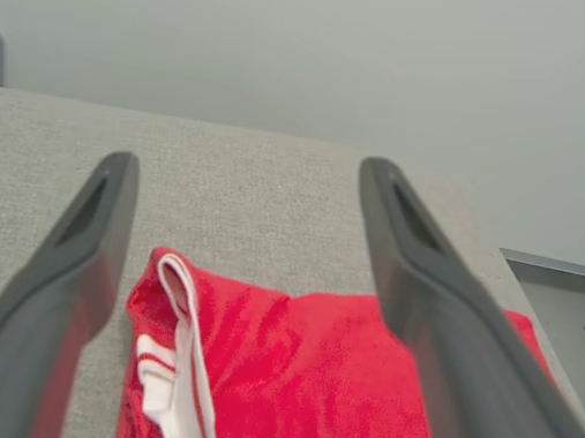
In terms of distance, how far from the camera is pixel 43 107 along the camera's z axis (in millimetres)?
344

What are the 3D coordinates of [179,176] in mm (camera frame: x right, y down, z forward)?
(-67, -25, 330)

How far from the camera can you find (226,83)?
645 mm

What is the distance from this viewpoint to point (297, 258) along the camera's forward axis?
1.029 ft

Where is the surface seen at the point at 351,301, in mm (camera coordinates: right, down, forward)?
(27, 37, 274)

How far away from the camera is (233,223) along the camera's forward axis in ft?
1.036

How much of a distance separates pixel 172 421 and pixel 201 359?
0.075 feet

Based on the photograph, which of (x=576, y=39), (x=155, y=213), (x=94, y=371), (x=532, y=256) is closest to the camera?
(x=94, y=371)

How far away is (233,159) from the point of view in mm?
360

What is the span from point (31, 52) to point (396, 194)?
616 millimetres

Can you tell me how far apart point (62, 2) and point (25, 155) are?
0.336m

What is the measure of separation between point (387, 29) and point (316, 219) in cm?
35.0

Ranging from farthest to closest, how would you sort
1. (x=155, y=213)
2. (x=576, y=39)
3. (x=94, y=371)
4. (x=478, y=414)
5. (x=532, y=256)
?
(x=532, y=256) > (x=576, y=39) > (x=155, y=213) > (x=94, y=371) > (x=478, y=414)

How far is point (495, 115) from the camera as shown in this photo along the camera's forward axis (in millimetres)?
706

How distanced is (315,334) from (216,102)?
1.540 ft

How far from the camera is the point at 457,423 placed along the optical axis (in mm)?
71

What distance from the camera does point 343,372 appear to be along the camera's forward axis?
237 mm

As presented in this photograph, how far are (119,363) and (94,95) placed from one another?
487 mm

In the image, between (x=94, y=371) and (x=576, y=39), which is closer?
(x=94, y=371)

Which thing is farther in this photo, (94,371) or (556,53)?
(556,53)

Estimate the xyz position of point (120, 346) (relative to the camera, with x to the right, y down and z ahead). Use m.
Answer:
(-0.072, 0.052, 0.240)

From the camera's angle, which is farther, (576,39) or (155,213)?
(576,39)

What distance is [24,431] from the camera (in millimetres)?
62
